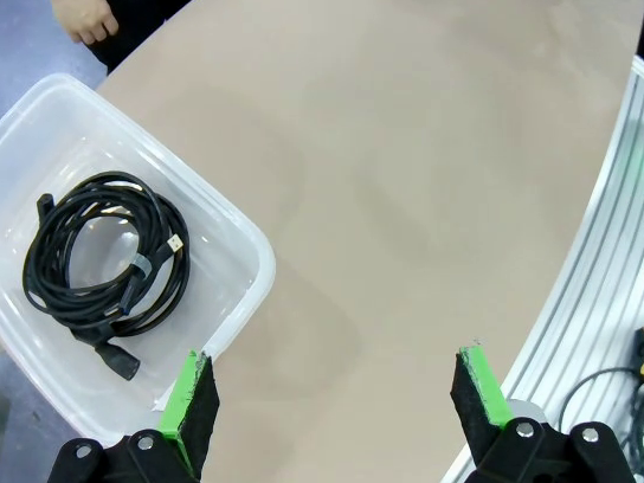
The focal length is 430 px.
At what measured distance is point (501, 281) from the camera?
0.42 metres

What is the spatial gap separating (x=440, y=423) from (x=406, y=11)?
0.52m

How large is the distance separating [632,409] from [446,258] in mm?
443

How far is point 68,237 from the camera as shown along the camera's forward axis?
1.281ft

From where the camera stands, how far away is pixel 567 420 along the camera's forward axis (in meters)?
0.51

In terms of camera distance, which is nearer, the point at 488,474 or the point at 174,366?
the point at 488,474

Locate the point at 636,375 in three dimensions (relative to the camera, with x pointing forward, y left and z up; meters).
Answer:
(0.526, -0.494, -0.210)

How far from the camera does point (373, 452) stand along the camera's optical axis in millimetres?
371

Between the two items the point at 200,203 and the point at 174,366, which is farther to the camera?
the point at 174,366

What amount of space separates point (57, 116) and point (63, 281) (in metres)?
0.18

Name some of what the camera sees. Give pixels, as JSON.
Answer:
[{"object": "clear plastic bin", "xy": [236, 242]}]

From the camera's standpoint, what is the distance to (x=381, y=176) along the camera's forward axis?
0.45 meters

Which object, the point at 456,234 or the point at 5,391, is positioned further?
the point at 5,391

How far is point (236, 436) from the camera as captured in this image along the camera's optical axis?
37.2cm

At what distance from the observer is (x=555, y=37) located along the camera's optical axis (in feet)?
1.75

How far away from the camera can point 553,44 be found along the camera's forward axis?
0.53m

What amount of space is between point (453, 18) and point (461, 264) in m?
0.36

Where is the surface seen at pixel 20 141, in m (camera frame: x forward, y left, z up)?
(0.372, 0.323, 0.108)
